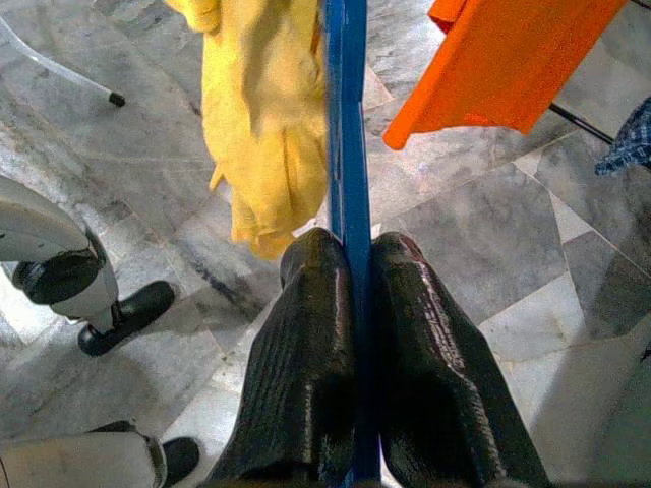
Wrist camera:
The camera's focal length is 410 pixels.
<question>Could you estimate how far point x=435, y=210 is from the camera? Tell me briefly.</question>
<answer>I'd estimate 94.7 centimeters.</answer>
<question>Need depth of point x=629, y=156 from the camera. Tell me briefly.</question>
<answer>58.8 centimeters or so.</answer>
<question>Range to point x=8, y=158? Tell me briefly.</question>
<answer>87.4 centimeters.</answer>
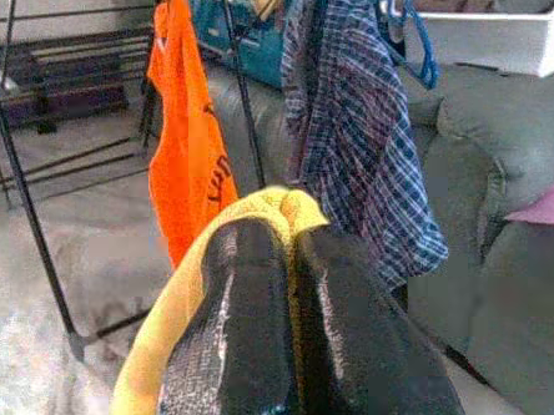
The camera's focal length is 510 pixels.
<question>Could you estimate how far point x=545, y=114 is from the camera? Tell me briefly.</question>
<answer>I'd estimate 90.5 centimeters.</answer>
<question>Need depth of point x=399, y=5 from the camera. Tell me briefly.</question>
<answer>112.4 centimeters or so.</answer>
<question>Range to point x=288, y=36? Tell me briefly.</question>
<answer>71.1 centimeters.</answer>
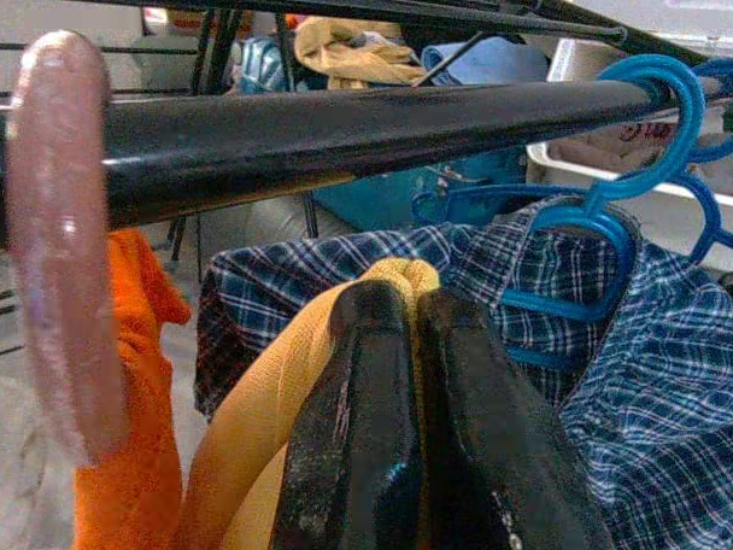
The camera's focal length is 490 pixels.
<question>Could you estimate how far point x=390, y=156 is from the camera? Tell me briefly.</question>
<answer>I'd estimate 10.9 centimeters.</answer>
<question>Need depth of point x=473, y=415 from the camera. Tell me briefly.</question>
<answer>6.1 centimeters or so.</answer>
<question>Range to point x=279, y=409? Tell me briefly.</question>
<answer>11.0 centimeters.</answer>
